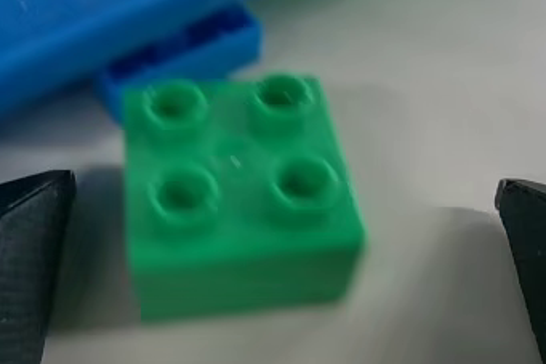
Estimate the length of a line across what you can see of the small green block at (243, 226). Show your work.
Real size ≈ 3.4 cm
Edge pixels: (229, 81), (252, 309)
Apparent size = √((252 - 229)² + (309 - 81)²) = 229 px
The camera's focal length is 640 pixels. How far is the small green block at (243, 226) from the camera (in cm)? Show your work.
Depth = focal length · real size / apparent size = 640 · 3.4 / 229 = 9.5 cm
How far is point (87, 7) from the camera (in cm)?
9.3
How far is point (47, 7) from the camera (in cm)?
9.1
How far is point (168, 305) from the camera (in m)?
0.09
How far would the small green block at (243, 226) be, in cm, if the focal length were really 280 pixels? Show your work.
Depth = focal length · real size / apparent size = 280 · 3.4 / 229 = 4.2 cm
